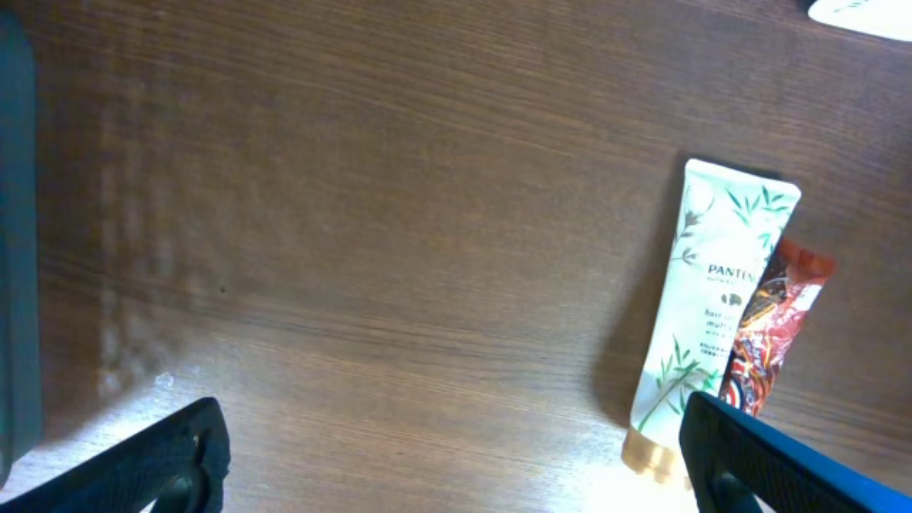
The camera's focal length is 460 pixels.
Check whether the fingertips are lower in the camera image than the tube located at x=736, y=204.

Yes.

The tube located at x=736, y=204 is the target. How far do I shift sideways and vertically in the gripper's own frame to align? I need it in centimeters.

It's 18.0 centimeters right and 2.8 centimeters down.

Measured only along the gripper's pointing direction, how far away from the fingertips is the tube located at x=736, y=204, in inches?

Approx. 8.3 inches.

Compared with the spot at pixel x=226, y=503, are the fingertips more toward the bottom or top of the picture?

The fingertips are nearer the top of the picture than the spot at pixel x=226, y=503.

